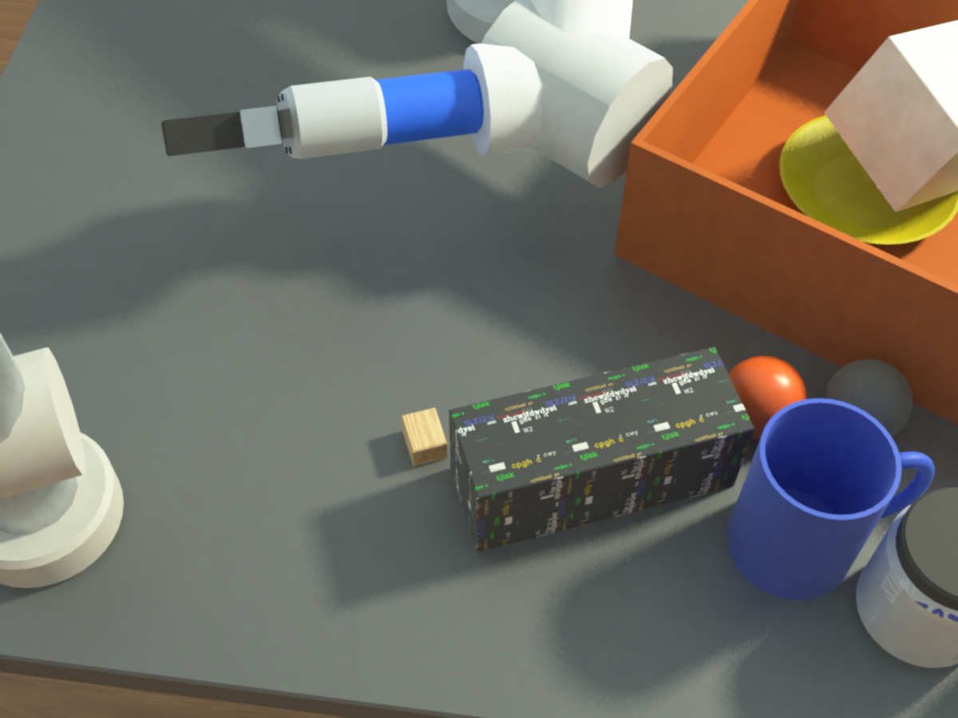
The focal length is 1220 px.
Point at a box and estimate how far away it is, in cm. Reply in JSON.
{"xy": [597, 447], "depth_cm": 75.0}
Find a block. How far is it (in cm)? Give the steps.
Location: (424, 436)
Edge pixels: (417, 412), (431, 461)
Apparent span = sqrt((431 - 417)**2 + (461 - 412)**2) = 51 px
True span ~ 3.5 cm
Distance = focal length * true span / apparent span = 1220 * 3.5 / 51 = 83.7 cm
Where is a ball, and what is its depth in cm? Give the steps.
Location: (874, 392)
Edge pixels: (838, 370), (910, 412)
Apparent span = sqrt((910 - 838)**2 + (412 - 370)**2) = 83 px
True span ~ 5.3 cm
Distance = focal length * true span / apparent span = 1220 * 5.3 / 83 = 77.9 cm
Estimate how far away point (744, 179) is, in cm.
97.7
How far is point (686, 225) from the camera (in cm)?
86.4
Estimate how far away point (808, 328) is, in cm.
86.7
